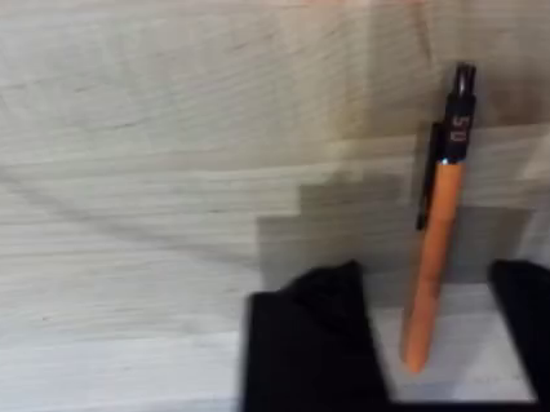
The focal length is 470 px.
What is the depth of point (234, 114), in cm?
16.8
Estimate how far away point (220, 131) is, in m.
0.171
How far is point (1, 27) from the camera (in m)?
0.151
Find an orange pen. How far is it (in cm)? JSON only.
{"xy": [448, 131], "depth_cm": 16.5}
